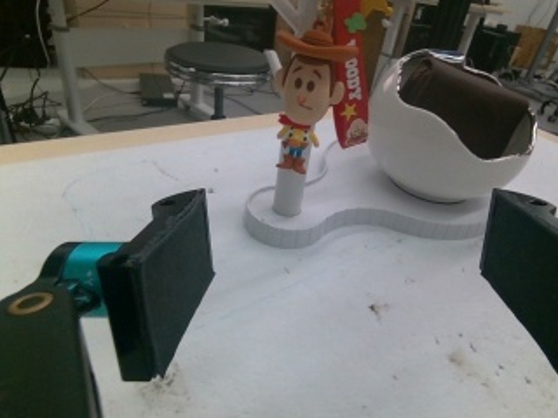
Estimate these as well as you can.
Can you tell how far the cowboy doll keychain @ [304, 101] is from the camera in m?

0.186 m.

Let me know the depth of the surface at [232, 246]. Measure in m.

0.253 m.

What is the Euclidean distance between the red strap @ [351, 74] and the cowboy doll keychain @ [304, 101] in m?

0.042 m.

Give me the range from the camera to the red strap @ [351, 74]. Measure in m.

0.208 m.

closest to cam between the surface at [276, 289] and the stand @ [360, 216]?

The surface at [276, 289].

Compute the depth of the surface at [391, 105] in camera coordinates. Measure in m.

0.270 m.

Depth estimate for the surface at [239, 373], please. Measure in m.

0.179 m.

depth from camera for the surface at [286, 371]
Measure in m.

0.182 m.

